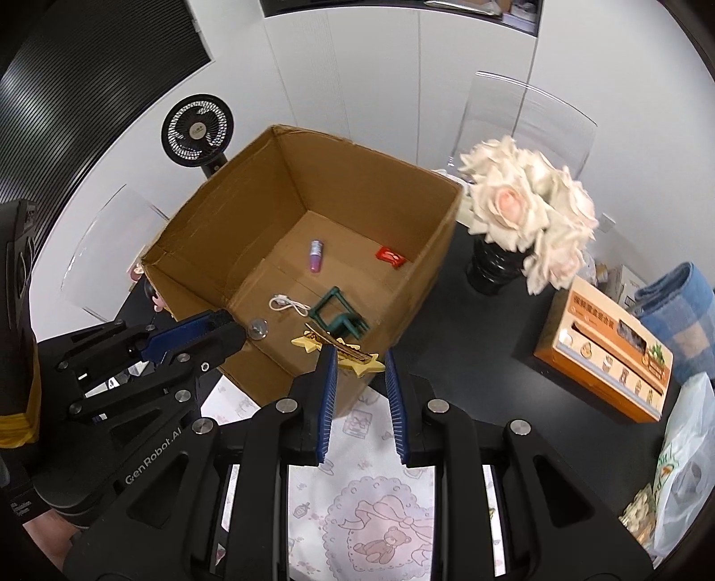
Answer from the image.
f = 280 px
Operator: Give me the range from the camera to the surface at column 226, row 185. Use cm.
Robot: 33.0
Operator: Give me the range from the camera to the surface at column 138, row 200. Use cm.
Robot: 68.0
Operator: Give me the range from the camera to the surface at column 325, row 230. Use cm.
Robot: 48.0
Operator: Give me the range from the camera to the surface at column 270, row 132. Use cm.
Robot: 32.5
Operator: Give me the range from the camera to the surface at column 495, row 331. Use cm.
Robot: 40.0
